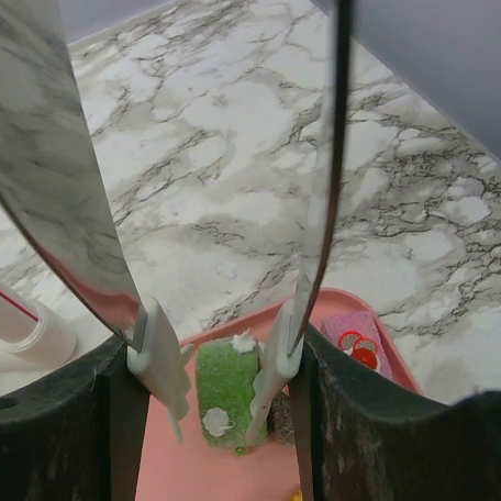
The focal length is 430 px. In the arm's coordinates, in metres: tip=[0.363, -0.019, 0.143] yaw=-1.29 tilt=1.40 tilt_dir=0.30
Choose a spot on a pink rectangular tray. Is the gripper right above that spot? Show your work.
Pink rectangular tray: at (195, 483)
Spot straight below the gripper: (246, 370)
Offset right in the image: about -0.040 m
Offset up in the image: about -0.042 m
Image right, in the arm's axes = (cos(yaw), sin(yaw)) = (cos(-1.29), sin(-1.29)) = (0.277, -0.961)
Image up, in the arm's axes = (-sin(yaw), cos(yaw)) = (0.961, 0.277)
Move = offset right * image right + offset up * image up = -0.040 * (0.277, -0.961) + (-0.042) * (0.961, 0.277) = (-0.051, 0.027) m
New position = tip + move = (0.363, -0.019) + (-0.051, 0.027) = (0.312, 0.008) m
Length of the move = sqrt((-0.051)^2 + 0.027^2) = 0.058 m
Lined up (within 0.02 m)? 0.058 >= 0.02, so no
